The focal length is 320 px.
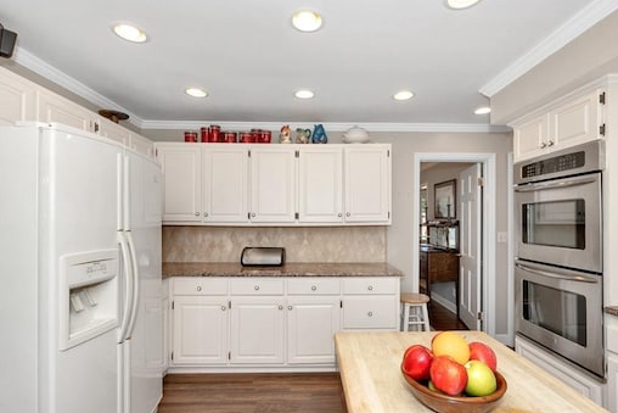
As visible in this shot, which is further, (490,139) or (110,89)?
(490,139)

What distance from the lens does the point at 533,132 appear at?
2.23 meters

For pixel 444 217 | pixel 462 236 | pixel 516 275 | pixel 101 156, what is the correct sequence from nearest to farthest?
pixel 101 156
pixel 516 275
pixel 462 236
pixel 444 217

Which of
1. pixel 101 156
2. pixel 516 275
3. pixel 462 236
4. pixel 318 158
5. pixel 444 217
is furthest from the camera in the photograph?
pixel 444 217

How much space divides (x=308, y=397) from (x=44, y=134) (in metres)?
2.36

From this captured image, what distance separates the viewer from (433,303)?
5299 millimetres

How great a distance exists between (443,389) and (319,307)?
6.98 ft

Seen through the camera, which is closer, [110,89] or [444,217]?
[110,89]

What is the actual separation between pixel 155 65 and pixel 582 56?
2.57m

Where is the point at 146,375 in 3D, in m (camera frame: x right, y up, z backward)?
(-1.02, -1.07, -2.03)

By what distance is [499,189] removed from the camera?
3.50 metres

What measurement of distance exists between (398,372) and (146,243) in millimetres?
1681

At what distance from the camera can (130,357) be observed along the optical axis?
6.03ft

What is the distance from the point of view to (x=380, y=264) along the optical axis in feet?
11.2

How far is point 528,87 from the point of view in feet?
6.86

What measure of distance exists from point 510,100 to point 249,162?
2251mm

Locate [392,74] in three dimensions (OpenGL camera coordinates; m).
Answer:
(0.61, 0.94, -2.33)

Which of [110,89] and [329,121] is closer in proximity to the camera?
[110,89]

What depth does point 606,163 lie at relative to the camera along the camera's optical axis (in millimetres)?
1680

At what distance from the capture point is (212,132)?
3280mm

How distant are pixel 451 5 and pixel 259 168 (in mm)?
2111

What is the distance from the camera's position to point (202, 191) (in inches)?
126

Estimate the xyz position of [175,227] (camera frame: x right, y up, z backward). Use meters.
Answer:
(-1.44, -0.23, -3.54)
